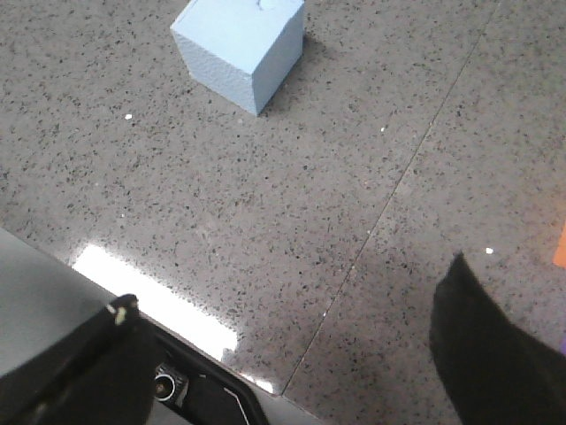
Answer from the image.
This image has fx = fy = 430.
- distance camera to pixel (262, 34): 10.4 inches
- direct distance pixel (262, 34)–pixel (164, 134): 4.1 inches
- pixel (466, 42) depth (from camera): 12.9 inches
